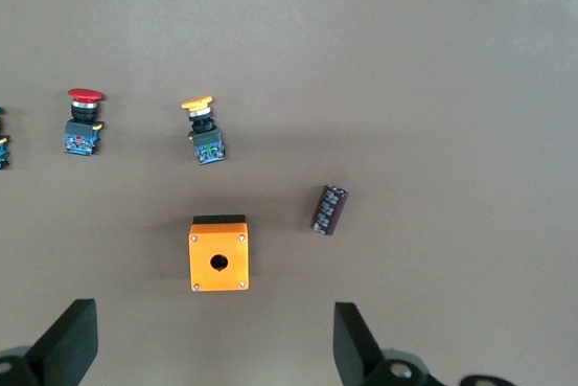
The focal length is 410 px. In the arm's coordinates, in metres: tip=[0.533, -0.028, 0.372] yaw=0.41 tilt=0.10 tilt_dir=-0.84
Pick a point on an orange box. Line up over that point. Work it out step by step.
Orange box: at (218, 236)
Going straight down, the gripper lands at: (225, 152)
Error right in the image ≈ -0.010 m
Error up in the image ≈ -0.097 m
Image right, in the arm's axes = (cos(yaw), sin(yaw)) = (cos(0.41), sin(0.41)) = (0.917, 0.399)
Image up, in the arm's axes = (-sin(yaw), cos(yaw)) = (-0.399, 0.917)
Move = error right × image right + error up × image up = -0.010 × (0.917, 0.399) + (-0.097) × (-0.399, 0.917) = (0.030, -0.093) m
New position = tip + move = (0.533, -0.028) + (0.030, -0.093) = (0.563, -0.121) m
Distance to move = √(0.030² + (-0.093)²) = 0.098 m
Lined up before moving (within 0.02 m)? 0.098 ≥ 0.02, so no
